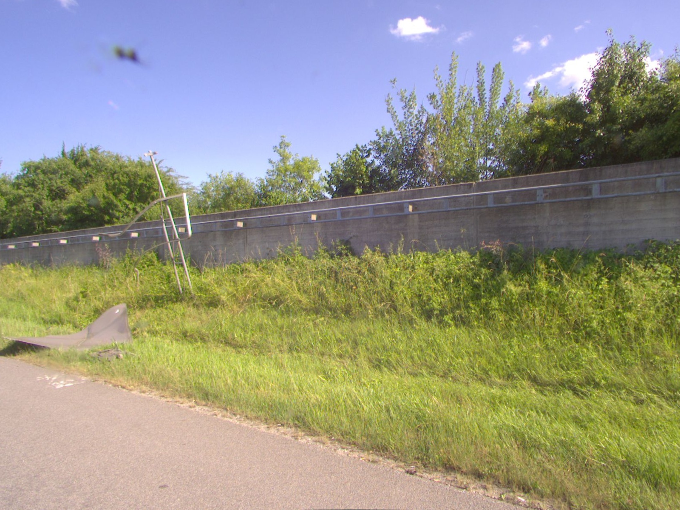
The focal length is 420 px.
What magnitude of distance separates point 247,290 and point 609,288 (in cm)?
720

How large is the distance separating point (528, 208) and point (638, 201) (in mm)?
1623

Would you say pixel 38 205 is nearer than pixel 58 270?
No

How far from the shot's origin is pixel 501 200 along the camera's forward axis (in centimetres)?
771

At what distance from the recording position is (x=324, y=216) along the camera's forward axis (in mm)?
9995

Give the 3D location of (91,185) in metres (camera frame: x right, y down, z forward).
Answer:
(-10.32, -2.77, 17.75)

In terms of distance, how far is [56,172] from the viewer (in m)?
20.2

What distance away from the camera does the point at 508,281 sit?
6547 mm

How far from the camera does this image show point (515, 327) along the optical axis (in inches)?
243

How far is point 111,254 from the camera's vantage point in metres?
15.3

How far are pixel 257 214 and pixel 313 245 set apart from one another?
6.75 feet

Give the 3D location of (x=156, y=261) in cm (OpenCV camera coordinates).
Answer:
(-518, 18, 1198)

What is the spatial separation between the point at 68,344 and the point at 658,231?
34.7 ft

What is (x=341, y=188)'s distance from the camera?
11614mm

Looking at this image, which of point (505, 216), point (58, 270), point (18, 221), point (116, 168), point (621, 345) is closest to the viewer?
point (621, 345)

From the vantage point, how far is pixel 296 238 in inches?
412

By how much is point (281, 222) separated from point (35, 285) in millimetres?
10704

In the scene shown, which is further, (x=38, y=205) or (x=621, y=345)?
(x=38, y=205)

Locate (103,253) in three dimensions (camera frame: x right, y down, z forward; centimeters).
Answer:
(-762, -4, 1371)

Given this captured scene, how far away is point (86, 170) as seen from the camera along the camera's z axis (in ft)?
69.2

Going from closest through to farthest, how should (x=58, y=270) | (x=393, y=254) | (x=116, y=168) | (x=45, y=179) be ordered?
1. (x=393, y=254)
2. (x=58, y=270)
3. (x=116, y=168)
4. (x=45, y=179)

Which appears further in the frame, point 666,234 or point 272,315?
point 272,315

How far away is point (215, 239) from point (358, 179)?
14.9 ft
